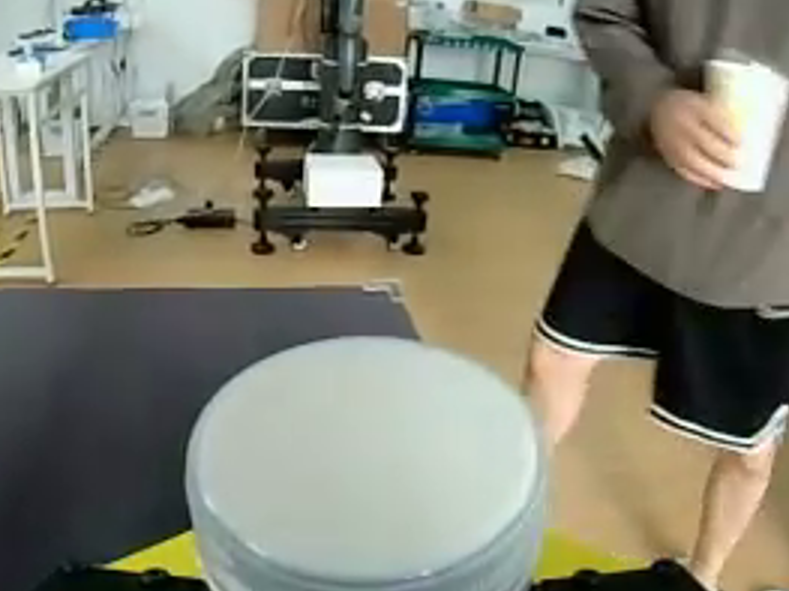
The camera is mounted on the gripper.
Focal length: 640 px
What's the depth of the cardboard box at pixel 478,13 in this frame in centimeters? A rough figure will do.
401 cm.

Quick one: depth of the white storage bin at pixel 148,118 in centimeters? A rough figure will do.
Roughly 361 cm.

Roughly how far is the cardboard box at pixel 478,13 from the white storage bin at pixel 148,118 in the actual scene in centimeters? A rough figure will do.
That's roughly 228 cm.

